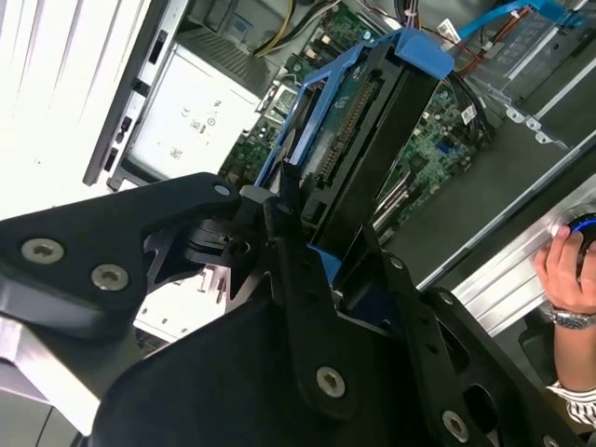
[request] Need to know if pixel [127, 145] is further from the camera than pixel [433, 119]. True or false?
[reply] false
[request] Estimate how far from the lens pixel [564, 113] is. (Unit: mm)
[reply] 359
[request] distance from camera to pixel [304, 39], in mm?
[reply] 408
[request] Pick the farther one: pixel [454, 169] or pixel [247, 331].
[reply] pixel [454, 169]
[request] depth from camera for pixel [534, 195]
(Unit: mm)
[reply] 319
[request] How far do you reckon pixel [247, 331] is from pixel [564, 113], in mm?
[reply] 416
